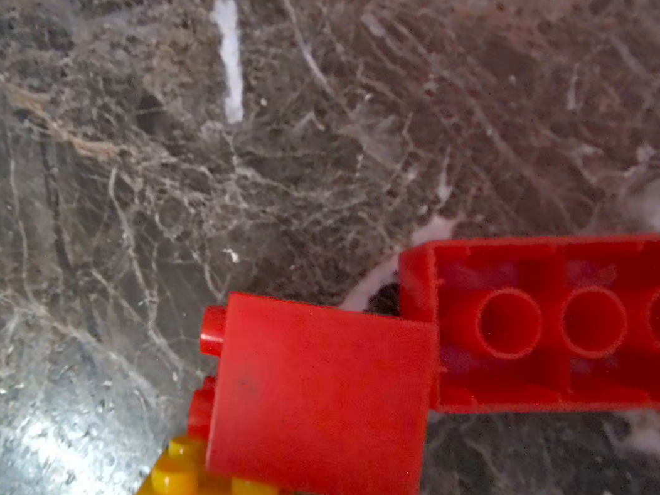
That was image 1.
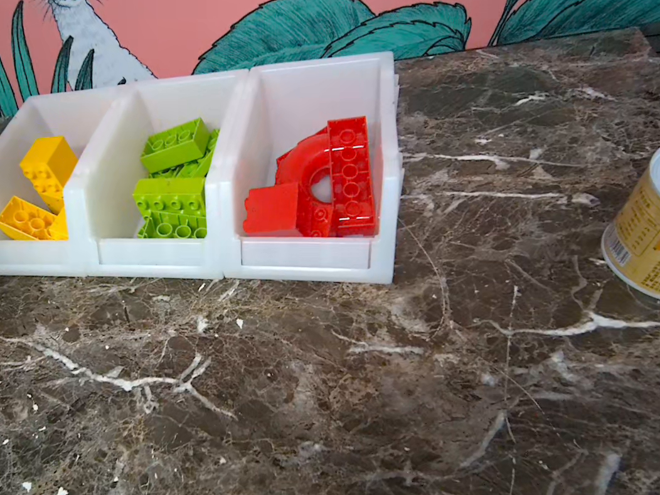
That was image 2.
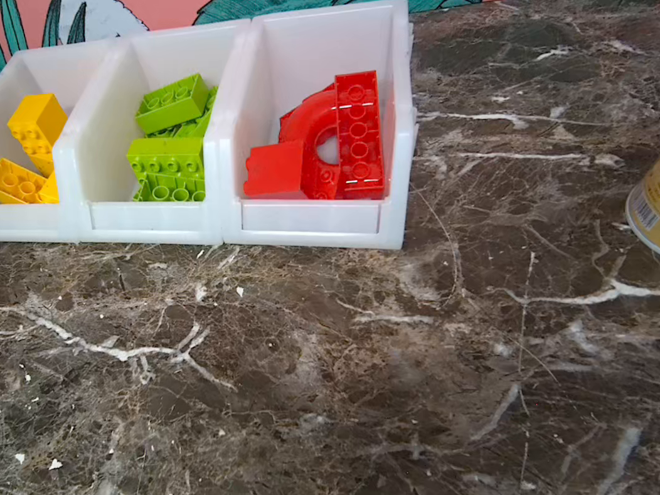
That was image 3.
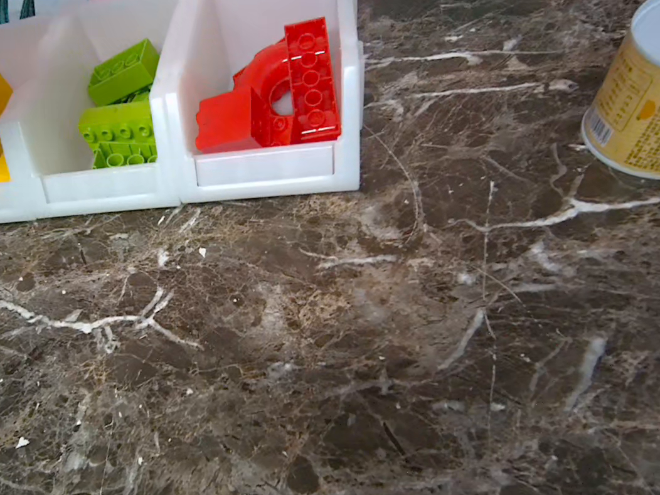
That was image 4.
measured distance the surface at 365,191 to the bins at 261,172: 7.8 centimetres.
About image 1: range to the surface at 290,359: 7.6 centimetres.
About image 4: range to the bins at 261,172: 27.7 centimetres.
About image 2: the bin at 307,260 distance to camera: 30.5 centimetres.
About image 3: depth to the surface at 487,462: 24.1 centimetres.
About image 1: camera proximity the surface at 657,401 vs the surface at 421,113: The surface at 657,401.
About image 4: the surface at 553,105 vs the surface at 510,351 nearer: The surface at 510,351.
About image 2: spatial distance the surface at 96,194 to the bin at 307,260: 18.1 centimetres.
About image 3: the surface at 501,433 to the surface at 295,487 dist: 11.5 centimetres.
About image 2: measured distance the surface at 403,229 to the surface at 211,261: 15.9 centimetres.
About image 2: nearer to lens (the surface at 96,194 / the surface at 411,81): The surface at 96,194.
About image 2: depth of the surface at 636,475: 25.5 centimetres.
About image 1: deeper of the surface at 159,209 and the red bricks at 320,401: The surface at 159,209.
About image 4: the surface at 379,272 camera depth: 27.7 centimetres.
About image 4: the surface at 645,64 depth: 26.9 centimetres.
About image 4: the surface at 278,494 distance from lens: 20.6 centimetres.
